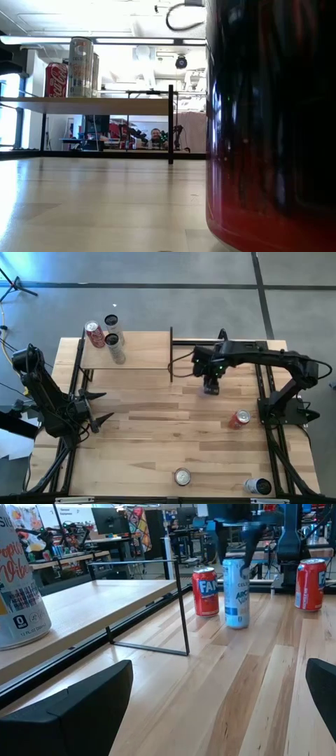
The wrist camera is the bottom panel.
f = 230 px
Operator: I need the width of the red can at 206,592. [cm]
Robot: 6.1 cm
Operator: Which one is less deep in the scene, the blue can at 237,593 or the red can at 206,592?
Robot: The blue can
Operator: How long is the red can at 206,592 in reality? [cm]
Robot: 12.8 cm
